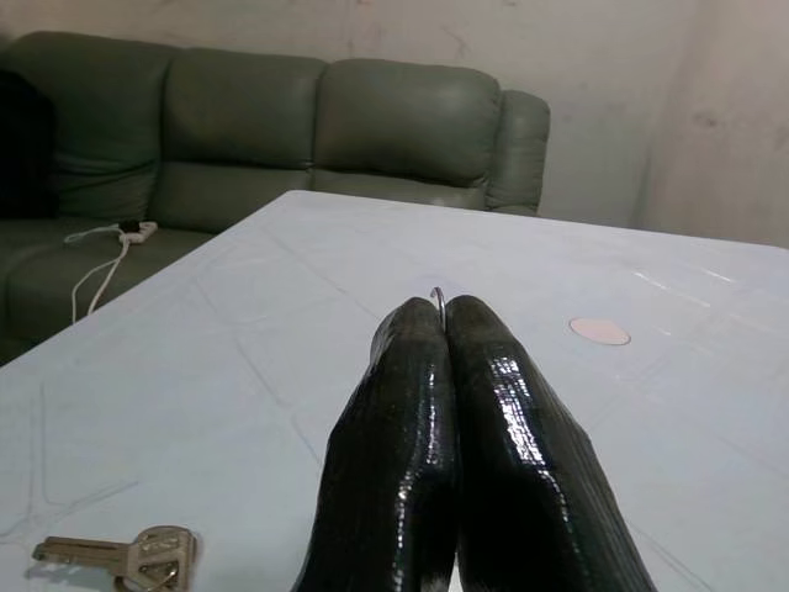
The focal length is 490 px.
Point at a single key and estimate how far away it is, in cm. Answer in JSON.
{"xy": [123, 556], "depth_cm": 17.4}
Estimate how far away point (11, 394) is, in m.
0.26
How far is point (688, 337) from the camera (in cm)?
41.2
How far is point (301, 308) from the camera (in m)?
0.39
